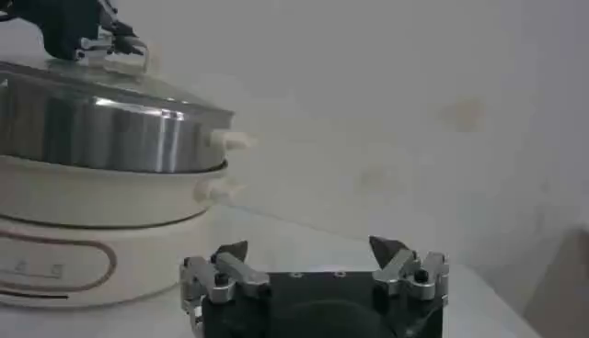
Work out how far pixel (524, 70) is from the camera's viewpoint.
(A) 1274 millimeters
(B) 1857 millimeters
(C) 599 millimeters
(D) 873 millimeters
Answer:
(C)
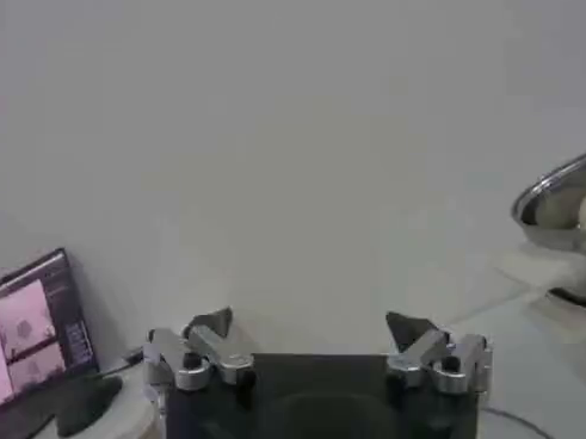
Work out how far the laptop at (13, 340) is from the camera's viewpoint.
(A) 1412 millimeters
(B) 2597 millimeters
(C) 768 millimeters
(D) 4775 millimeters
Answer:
(C)
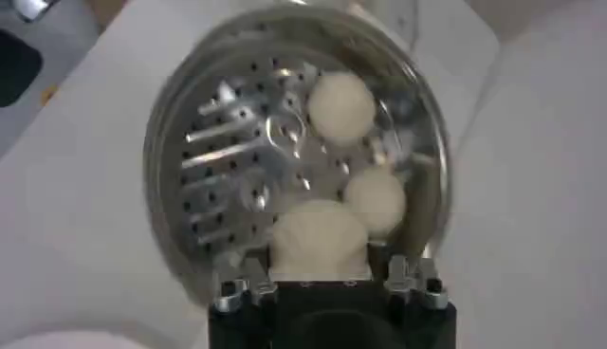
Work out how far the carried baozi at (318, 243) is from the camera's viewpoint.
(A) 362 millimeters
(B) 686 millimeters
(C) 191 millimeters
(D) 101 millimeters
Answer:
(C)
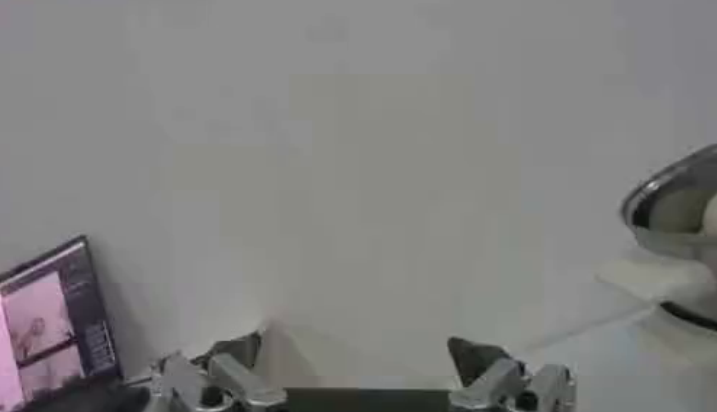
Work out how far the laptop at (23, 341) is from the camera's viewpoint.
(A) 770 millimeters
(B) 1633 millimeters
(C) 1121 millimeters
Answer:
(A)
